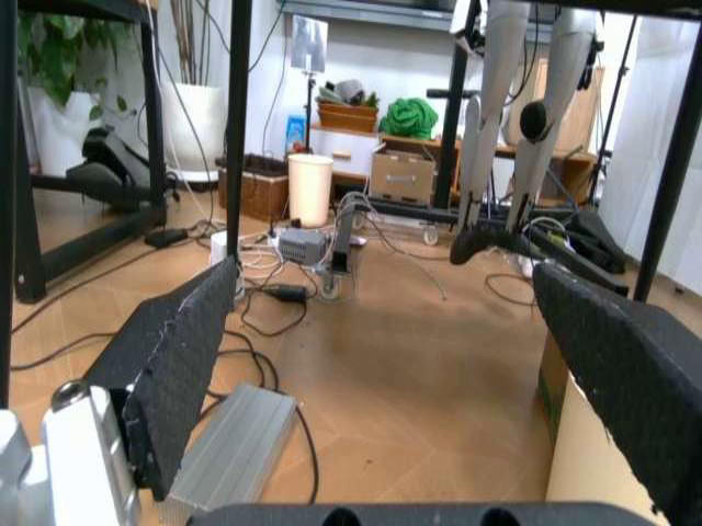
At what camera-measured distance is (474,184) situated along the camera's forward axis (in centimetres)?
109.3

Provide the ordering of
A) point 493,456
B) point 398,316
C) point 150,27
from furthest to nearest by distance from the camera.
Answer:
point 150,27 > point 398,316 > point 493,456

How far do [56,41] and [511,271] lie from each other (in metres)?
2.612

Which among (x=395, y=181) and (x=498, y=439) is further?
(x=395, y=181)

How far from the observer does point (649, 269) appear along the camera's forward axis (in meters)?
0.977

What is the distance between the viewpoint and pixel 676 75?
166.8 centimetres

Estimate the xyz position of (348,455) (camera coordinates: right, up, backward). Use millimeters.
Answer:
(-4, -282, -708)

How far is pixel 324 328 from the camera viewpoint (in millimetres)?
1089

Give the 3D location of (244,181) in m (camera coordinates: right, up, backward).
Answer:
(-0.567, 0.342, -1.895)

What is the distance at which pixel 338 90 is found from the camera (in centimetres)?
222.2

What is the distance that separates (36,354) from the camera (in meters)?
0.847

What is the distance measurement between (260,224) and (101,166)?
757 mm

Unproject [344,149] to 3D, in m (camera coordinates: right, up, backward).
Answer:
(-0.032, 0.554, -2.244)

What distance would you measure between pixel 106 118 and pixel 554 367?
2.710m

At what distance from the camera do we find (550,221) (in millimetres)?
1789

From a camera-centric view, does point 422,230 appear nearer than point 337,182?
Yes

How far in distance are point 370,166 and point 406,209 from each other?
1.699 feet

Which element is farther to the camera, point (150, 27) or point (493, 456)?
point (150, 27)

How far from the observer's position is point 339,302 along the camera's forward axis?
1235 mm

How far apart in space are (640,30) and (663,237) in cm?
150.9

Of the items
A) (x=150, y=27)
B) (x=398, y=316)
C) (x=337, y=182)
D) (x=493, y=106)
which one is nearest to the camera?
(x=493, y=106)

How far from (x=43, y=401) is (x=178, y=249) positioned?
793 mm

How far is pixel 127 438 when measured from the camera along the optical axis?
0.236ft
